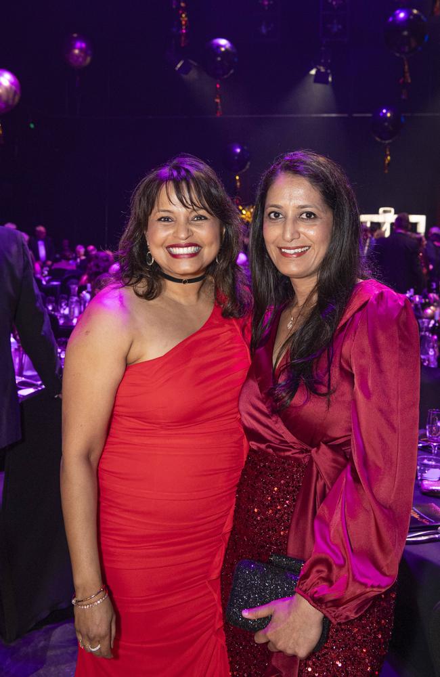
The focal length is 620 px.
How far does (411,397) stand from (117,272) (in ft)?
3.33

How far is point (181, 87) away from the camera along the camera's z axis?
1313 cm

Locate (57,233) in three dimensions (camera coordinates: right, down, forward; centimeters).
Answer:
(-367, -238, 1405)

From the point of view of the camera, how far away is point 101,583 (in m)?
1.63

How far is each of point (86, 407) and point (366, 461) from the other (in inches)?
28.1

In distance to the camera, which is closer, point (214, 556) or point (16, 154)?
point (214, 556)

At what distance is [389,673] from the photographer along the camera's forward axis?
246 cm

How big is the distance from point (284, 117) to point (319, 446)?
41.2 feet

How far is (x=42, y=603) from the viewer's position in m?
2.77

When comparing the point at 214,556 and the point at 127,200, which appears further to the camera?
the point at 127,200

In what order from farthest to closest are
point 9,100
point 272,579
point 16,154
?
point 16,154 > point 9,100 > point 272,579

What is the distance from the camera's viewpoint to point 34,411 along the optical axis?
9.12ft

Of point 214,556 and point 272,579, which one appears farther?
point 214,556

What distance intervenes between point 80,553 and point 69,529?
0.07m

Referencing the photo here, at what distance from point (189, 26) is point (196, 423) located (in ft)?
37.6

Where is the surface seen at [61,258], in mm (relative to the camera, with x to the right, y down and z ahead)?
(-2970, -1494, 11664)

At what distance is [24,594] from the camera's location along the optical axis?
2.70 meters

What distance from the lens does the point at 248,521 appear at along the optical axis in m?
1.63

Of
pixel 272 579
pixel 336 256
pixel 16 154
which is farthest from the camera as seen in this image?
pixel 16 154

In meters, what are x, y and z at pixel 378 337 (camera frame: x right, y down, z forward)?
(0.35, 0.00, 1.36)

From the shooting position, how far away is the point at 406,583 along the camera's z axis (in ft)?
5.66

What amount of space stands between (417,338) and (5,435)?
76.1 inches

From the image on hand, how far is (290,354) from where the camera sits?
1614 mm
